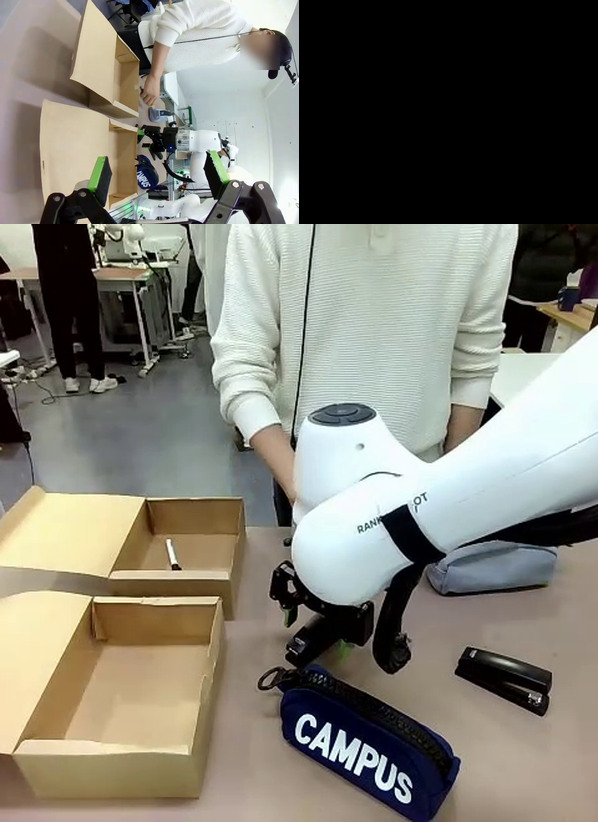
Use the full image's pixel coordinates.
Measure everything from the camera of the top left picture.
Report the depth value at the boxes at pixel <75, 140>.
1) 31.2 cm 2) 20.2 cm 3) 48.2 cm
1)
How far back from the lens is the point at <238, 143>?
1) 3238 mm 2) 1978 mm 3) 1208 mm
1)
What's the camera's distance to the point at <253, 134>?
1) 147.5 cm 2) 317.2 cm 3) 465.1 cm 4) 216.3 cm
2)
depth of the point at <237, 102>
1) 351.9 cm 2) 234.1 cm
1)
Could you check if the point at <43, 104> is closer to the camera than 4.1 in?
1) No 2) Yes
1)
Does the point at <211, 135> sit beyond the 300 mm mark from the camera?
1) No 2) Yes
2)
